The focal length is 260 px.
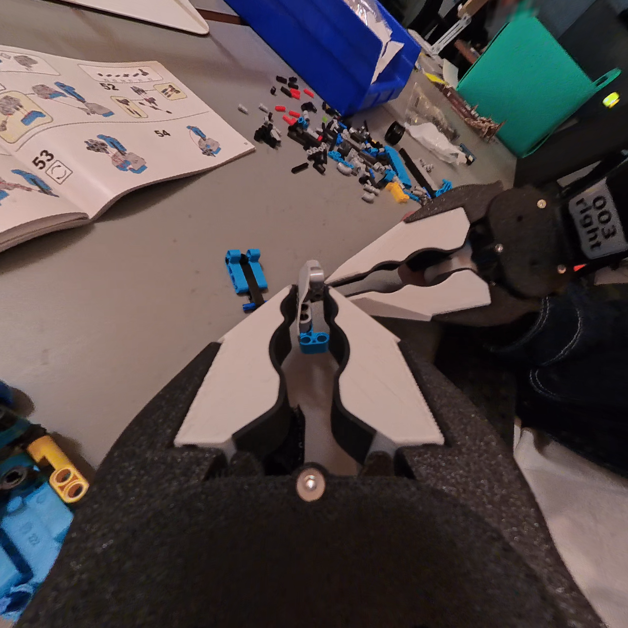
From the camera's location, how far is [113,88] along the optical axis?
0.22 m

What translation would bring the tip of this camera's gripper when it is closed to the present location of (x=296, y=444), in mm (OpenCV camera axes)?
(-11, 98, 16)

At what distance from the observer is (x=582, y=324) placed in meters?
0.26

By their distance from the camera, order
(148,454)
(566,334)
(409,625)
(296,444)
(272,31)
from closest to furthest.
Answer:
1. (409,625)
2. (148,454)
3. (296,444)
4. (566,334)
5. (272,31)

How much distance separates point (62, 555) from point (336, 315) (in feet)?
0.33

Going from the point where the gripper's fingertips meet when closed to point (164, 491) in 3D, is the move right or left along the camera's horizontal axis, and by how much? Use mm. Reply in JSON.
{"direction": "left", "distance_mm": 31}

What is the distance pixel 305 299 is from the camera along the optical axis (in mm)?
136

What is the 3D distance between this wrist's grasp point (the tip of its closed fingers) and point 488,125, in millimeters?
1122

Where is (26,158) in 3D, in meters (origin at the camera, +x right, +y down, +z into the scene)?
(-0.178, -0.096, 0.163)

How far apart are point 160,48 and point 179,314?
31.3cm

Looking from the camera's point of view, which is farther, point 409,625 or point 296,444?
point 296,444

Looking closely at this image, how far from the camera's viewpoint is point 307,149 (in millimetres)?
333

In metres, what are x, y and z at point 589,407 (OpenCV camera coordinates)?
(0.271, 0.091, 0.259)

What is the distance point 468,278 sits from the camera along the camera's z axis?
6.48 inches

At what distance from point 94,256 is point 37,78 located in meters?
0.14

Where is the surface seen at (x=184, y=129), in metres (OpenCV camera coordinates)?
(-0.119, -0.170, 0.243)

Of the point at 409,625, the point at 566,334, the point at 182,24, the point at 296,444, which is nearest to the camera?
the point at 409,625

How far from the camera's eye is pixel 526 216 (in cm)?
16.7

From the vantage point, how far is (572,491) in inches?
9.38

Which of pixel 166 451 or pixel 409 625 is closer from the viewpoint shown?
pixel 409 625

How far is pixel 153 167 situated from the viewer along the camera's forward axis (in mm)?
198

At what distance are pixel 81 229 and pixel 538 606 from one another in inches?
9.44

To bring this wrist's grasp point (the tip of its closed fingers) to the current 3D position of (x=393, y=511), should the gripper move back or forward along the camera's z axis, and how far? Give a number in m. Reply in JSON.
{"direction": "back", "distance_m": 0.105}

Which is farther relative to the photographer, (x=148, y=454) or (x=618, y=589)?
(x=618, y=589)

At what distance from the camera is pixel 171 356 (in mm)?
159

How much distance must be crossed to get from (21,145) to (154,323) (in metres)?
0.14

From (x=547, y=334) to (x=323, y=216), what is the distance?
0.26m
